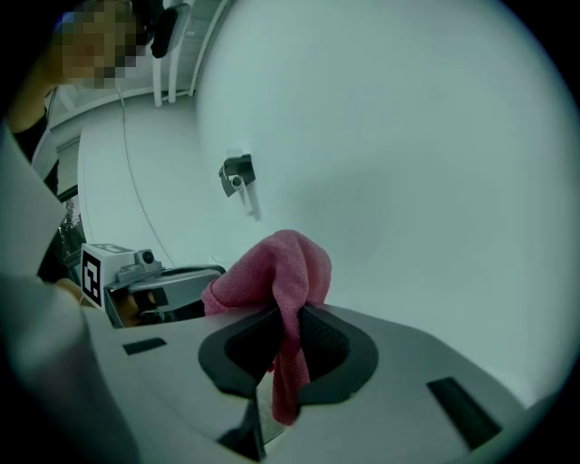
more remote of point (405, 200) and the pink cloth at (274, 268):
point (405, 200)
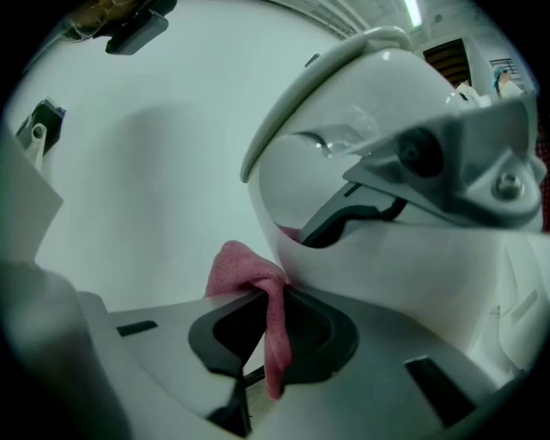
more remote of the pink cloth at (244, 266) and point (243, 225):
point (243, 225)
